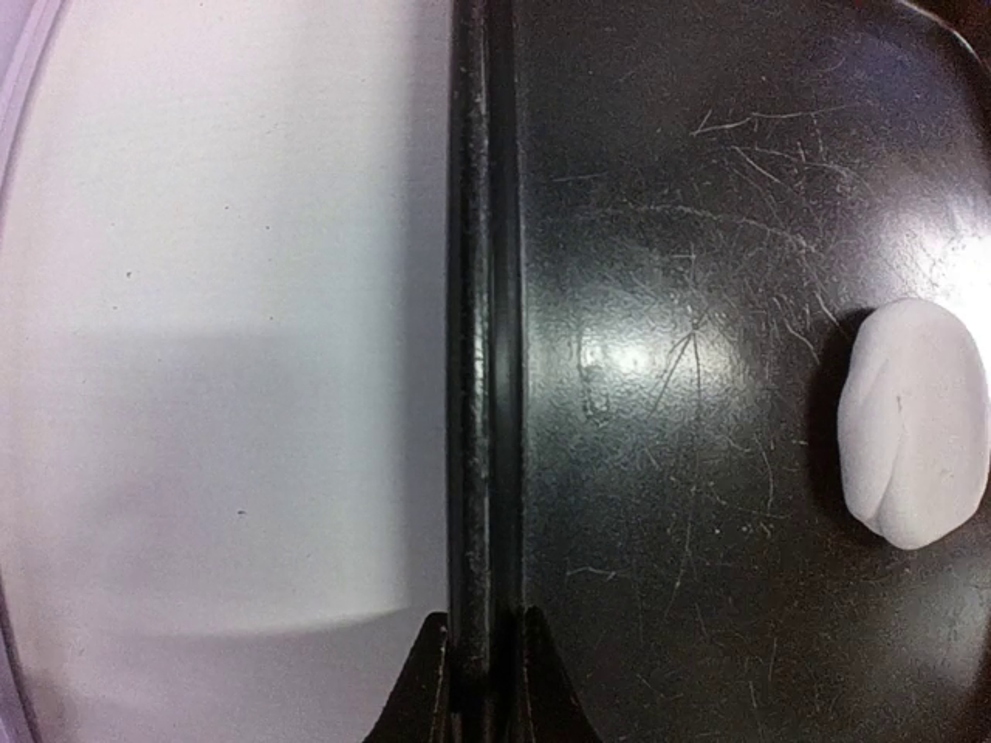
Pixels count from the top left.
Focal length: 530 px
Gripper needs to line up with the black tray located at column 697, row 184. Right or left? right
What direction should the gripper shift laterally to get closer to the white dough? right
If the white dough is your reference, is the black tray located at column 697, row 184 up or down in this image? up
